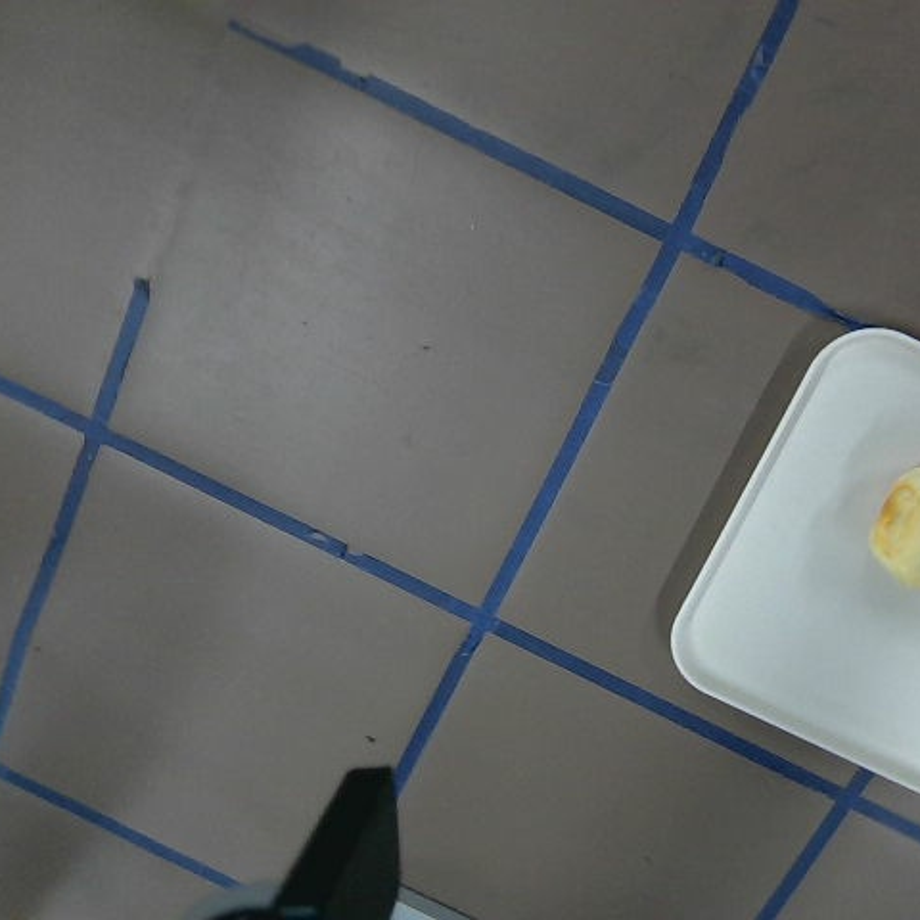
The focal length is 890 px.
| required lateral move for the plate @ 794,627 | Right. |
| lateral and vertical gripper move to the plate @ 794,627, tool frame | Right by 9.6 centimeters, down by 7.1 centimeters. |
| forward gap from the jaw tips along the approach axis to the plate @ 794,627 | 32.6 centimeters. |
